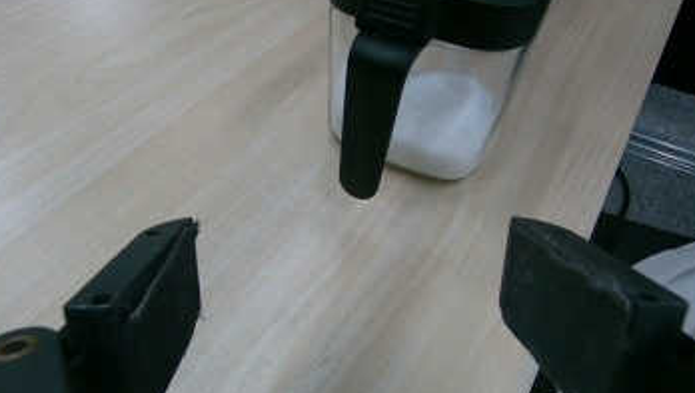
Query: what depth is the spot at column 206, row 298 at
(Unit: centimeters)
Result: That's 15.6 centimeters.
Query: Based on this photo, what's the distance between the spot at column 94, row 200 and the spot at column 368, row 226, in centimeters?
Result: Around 12.0 centimeters.
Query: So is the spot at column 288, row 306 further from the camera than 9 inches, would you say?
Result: no
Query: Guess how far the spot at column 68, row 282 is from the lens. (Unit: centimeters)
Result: The depth is 15.7 centimeters.
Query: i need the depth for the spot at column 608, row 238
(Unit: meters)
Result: That's 0.350 meters.
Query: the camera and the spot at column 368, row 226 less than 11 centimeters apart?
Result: no
